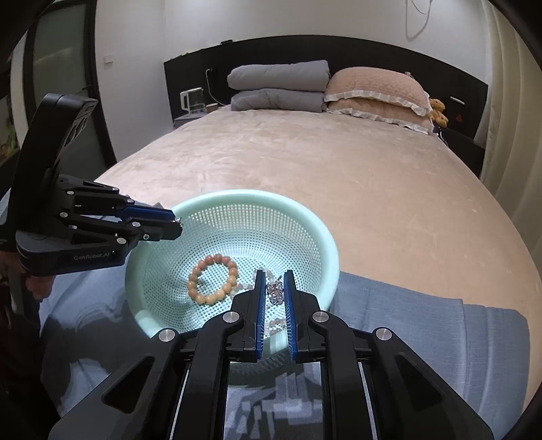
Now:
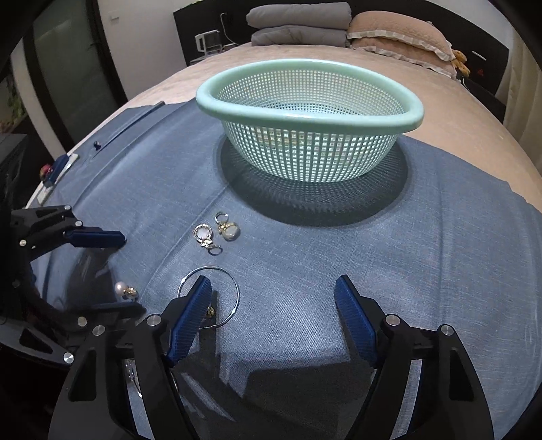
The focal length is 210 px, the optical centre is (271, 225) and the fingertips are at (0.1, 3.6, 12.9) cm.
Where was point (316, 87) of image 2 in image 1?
[258, 221]
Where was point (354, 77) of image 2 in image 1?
[288, 215]
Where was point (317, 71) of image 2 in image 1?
[258, 206]
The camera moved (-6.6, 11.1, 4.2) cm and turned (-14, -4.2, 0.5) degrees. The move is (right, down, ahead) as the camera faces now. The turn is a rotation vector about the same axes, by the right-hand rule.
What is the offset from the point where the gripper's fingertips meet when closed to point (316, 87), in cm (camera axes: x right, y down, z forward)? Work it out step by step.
Match in image 1: (258, 221)
Lens distortion: too large to triangulate
Estimated depth ≈ 22.9 cm
Right of the camera ≈ 6.1 cm
Down from the camera ≈ -18.3 cm
Offset = (right, down, depth) - fingertips = (6.1, -18.3, 22.9) - (0.1, 3.6, 12.9) = (6.0, -21.9, 10.0) cm
Between the fingers? no
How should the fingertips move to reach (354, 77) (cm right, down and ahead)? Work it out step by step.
Match in image 1: (288, 215)
Lens distortion: too large to triangulate
Estimated depth ≈ 19.5 cm
Right of the camera ≈ 10.3 cm
Down from the camera ≈ -18.3 cm
Offset = (right, down, depth) - fingertips = (10.3, -18.3, 19.5) - (0.1, 3.6, 12.9) = (10.2, -21.9, 6.6) cm
Between the fingers? no
